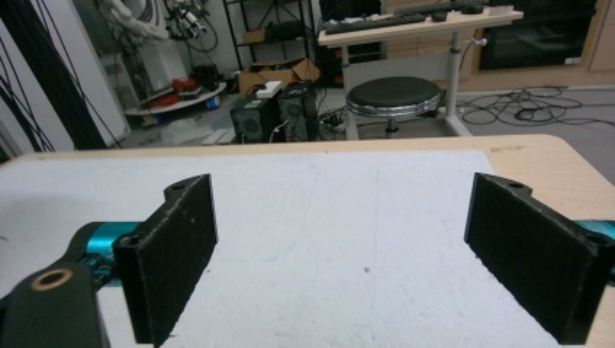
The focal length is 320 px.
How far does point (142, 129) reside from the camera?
8.805ft

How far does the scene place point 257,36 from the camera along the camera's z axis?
2979mm

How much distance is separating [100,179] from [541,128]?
206.7 centimetres

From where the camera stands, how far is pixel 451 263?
0.248m

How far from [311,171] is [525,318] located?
0.257m

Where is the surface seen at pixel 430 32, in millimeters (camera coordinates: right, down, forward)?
(493, -568, 1262)

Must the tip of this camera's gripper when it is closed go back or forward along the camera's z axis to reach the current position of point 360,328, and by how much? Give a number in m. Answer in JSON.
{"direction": "forward", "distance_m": 0.101}

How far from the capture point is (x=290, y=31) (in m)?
2.881

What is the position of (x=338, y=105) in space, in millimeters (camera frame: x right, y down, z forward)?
(249, -547, 2517)

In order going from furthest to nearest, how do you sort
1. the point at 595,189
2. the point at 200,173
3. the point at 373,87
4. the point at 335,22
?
the point at 335,22 > the point at 373,87 > the point at 200,173 > the point at 595,189

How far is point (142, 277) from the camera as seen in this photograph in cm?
6.3

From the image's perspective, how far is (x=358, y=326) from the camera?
214 millimetres

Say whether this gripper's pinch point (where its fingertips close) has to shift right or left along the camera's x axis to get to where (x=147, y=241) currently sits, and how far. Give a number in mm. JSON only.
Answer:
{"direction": "left", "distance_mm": 41}

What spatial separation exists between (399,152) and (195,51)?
3.439m

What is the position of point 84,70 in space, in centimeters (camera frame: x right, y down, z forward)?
(-145.4, -67.6, 204.3)

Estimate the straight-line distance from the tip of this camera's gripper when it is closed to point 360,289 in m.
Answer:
0.155

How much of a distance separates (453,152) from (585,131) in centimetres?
179.9

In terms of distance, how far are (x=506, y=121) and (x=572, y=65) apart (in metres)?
0.767

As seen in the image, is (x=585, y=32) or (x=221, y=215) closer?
(x=221, y=215)

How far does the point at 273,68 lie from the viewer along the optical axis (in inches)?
108.38

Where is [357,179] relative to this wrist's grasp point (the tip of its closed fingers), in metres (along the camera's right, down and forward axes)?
(0.050, 0.000, 0.258)

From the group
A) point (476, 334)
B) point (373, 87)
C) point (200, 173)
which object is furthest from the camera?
point (373, 87)

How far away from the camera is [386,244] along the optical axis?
0.903ft

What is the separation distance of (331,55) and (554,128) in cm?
178.6

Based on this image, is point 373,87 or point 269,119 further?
point 269,119

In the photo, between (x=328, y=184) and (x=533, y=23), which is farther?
(x=533, y=23)

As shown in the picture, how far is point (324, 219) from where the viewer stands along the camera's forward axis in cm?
31.7
